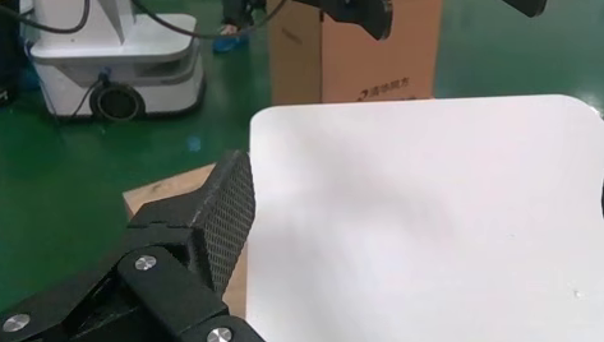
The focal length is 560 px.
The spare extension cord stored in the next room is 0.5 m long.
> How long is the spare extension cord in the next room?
The spare extension cord is 0.5 m long.
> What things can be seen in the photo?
White tabletop, black gripper, cardboard boxes, white wheeled machine, cables, green floor
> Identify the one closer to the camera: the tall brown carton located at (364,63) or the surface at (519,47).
tall brown carton located at (364,63)
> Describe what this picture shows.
A black robotic gripper is beside an empty white tabletop, with cardboard boxes and a white wheeled machine on a green floor behind it.
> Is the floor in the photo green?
Yes, it is green.
